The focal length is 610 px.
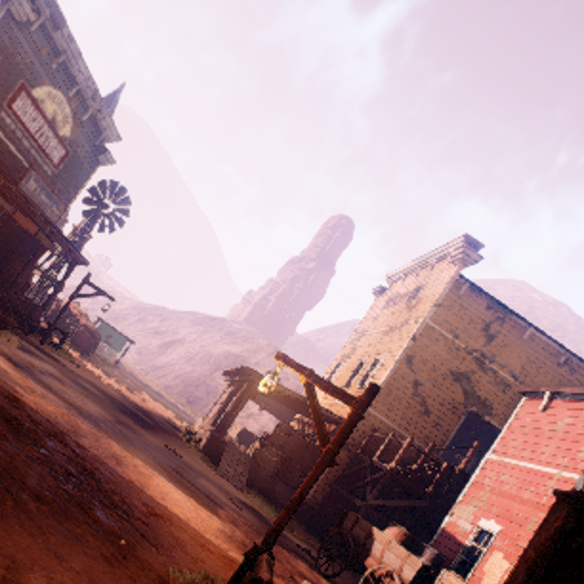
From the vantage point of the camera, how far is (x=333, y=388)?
9.19 m

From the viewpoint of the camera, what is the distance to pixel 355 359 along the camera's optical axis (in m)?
29.1

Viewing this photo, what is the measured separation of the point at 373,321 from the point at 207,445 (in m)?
12.1

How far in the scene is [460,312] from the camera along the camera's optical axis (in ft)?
79.5

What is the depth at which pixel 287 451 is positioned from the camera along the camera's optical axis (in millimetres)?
22462

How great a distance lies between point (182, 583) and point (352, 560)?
9.74 metres

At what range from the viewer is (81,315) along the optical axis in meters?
32.8

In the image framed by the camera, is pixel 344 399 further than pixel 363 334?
No

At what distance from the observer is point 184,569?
6397 mm

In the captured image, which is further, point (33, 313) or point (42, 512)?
point (33, 313)

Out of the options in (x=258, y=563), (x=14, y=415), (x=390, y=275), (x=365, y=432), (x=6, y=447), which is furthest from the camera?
(x=390, y=275)

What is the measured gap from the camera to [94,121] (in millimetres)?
24152

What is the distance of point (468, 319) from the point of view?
24.2m

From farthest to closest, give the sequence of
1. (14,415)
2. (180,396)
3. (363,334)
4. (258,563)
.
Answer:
(180,396) > (363,334) > (14,415) > (258,563)

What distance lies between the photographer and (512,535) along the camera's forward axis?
14374 mm

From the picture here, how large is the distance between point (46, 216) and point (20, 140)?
274cm

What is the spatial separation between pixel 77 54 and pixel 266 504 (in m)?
16.3

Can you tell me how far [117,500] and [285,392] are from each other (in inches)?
582

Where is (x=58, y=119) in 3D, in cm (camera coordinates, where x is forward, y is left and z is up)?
(2183, 864, 630)

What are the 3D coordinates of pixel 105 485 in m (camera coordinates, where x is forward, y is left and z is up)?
(8.12, 2.63, -2.73)

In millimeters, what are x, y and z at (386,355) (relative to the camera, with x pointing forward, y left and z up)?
(25002, -3580, -2621)

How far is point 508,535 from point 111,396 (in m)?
13.0
